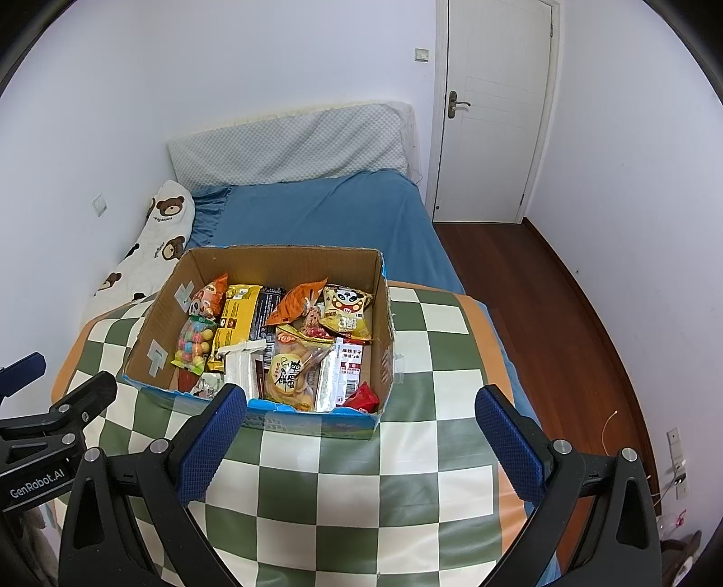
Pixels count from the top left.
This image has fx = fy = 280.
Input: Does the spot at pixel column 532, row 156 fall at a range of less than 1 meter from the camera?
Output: No.
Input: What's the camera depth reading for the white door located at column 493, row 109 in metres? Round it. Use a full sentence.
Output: From the lens, the white door located at column 493, row 109 is about 1.33 meters away.
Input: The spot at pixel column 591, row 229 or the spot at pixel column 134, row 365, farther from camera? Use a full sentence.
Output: Of the spot at pixel column 591, row 229 and the spot at pixel column 134, row 365, the one with the larger depth is the spot at pixel column 591, row 229.
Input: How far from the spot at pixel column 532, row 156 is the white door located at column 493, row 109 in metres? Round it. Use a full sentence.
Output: The straight-line distance between the white door located at column 493, row 109 and the spot at pixel column 532, row 156 is 0.52 meters.
